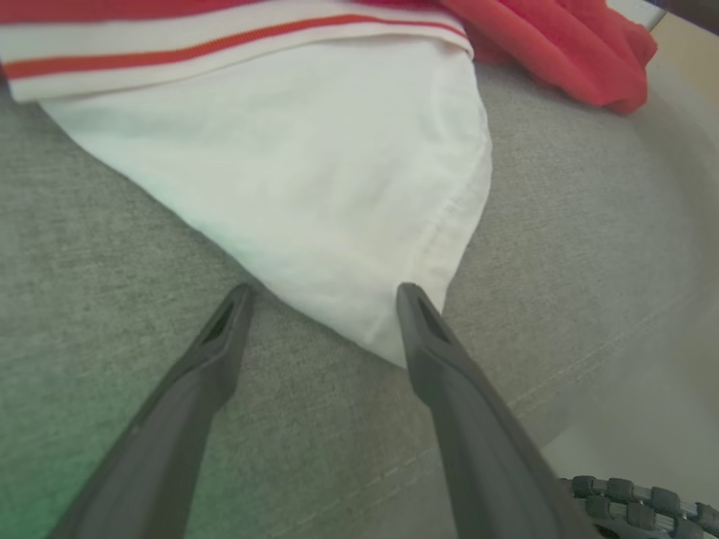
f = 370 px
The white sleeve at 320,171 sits 0.129 metres from the camera.
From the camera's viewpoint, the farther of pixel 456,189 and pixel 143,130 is pixel 456,189.
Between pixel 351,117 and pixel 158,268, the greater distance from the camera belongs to pixel 351,117.
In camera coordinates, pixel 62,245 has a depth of 0.097 metres.
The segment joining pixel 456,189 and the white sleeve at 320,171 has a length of 0.059 metres.
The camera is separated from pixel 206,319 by 0.108 metres.
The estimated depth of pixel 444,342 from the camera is 0.089 metres.
